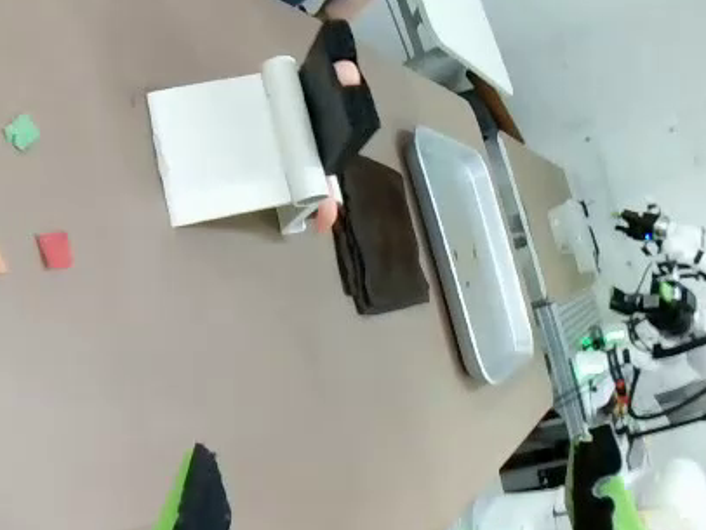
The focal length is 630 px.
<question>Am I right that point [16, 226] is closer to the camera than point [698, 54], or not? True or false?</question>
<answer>true</answer>
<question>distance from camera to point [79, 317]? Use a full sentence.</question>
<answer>From the lens, point [79, 317] is about 335 mm away.</answer>
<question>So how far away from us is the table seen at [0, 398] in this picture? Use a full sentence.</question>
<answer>From the viewpoint of this photo, the table seen at [0, 398] is 278 mm away.</answer>
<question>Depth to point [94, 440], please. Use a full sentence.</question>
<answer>Measured from the camera, point [94, 440] is 320 mm away.</answer>
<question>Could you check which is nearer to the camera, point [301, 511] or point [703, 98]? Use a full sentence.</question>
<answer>Of point [301, 511] and point [703, 98], the camera is closer to point [301, 511].</answer>
